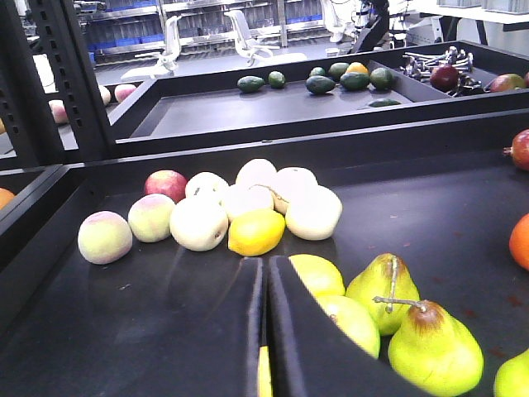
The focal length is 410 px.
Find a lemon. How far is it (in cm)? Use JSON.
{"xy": [256, 231], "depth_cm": 57.2}
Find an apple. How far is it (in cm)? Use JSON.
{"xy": [105, 233], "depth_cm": 60.4}
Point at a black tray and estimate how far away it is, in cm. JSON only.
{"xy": [431, 192], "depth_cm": 70.5}
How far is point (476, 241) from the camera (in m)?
0.568
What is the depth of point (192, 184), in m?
0.696
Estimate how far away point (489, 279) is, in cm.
49.7
